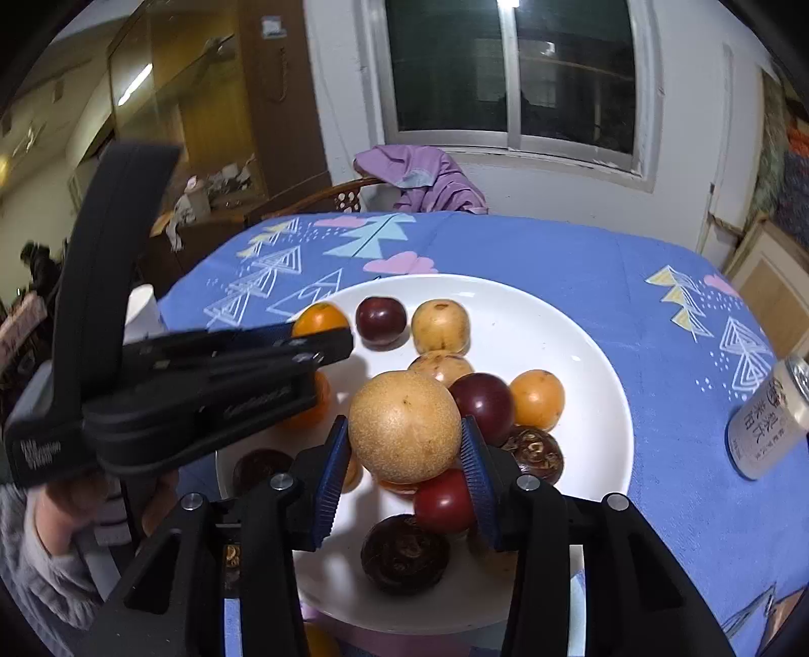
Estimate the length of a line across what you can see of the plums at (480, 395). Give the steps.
Real size ≈ 3.7 cm
Edges: (462, 376), (511, 429)
Size in the image = √((511 - 462)² + (429 - 376)²) = 72 px
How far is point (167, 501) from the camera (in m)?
0.09
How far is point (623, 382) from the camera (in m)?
0.20
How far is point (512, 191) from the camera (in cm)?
106.1
